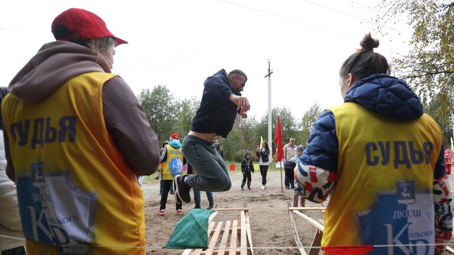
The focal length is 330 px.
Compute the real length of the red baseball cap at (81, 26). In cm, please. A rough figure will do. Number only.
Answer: 25
